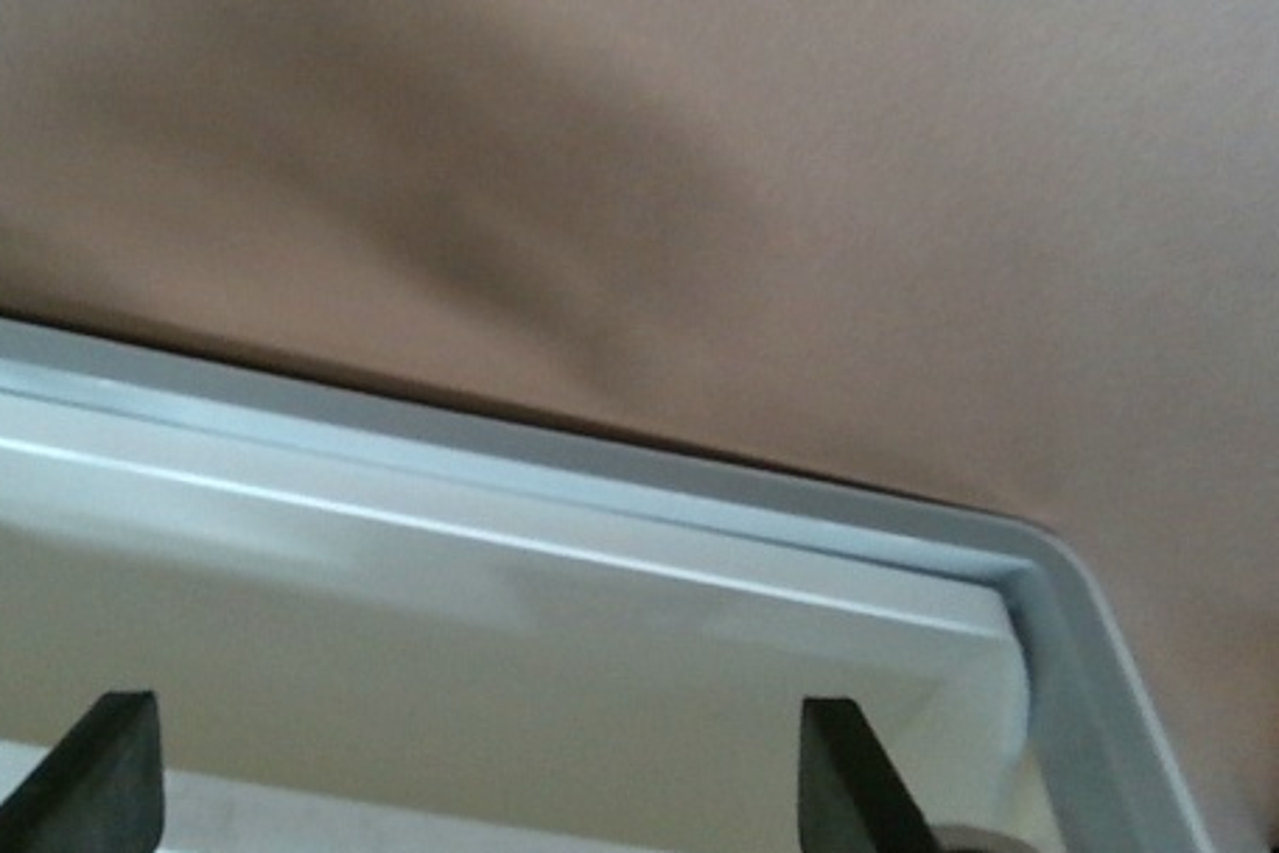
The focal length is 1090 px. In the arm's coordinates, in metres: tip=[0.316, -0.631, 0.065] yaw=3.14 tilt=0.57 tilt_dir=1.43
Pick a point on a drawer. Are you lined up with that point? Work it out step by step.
Drawer: pixel (485, 504)
Where the gripper would land: (480, 757)
Gap right in the image ≈ -0.006 m
Gap up in the image ≈ -0.001 m
Image right, in the arm's axes = (cos(yaw), sin(yaw)) = (cos(3.14), sin(3.14)) = (-1.000, 0.002)
Image up, in the arm's axes = (-sin(yaw), cos(yaw)) = (-0.002, -1.000)
Move = gap right · image right + gap up · image up = -0.006 · (-1.000, 0.002) + (-0.001) · (-0.002, -1.000) = (0.006, 0.001) m
Goal = tip + move = (0.316, -0.631) + (0.006, 0.001) = (0.322, -0.630) m
Length of the move = √(0.006² + 0.001²) = 0.006 m
Lined up (within 0.02 m)? 0.006 < 0.02, so yes
